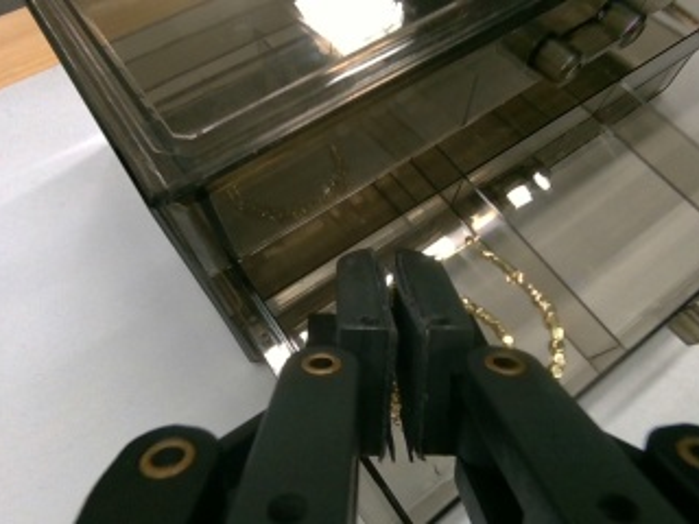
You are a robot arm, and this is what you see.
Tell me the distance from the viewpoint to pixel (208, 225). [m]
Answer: 0.095 m
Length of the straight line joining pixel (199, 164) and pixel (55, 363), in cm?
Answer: 13.3 cm
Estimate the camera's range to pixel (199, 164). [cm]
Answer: 8.6 cm
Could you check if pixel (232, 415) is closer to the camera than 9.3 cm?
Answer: no
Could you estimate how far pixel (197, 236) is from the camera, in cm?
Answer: 9.5 cm
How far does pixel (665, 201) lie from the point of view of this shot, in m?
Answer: 0.210 m
